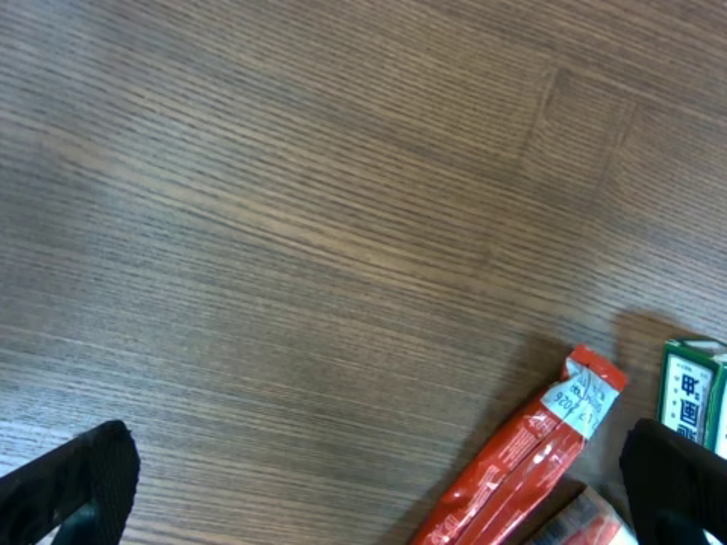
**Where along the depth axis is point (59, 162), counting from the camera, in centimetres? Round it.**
about 17 cm

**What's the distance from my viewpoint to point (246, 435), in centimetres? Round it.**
about 19 cm

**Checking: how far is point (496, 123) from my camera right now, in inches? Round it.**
about 7 in

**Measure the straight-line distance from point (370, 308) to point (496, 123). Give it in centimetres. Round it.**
about 9 cm

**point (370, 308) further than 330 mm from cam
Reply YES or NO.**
NO

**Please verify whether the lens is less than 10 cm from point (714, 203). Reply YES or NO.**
NO

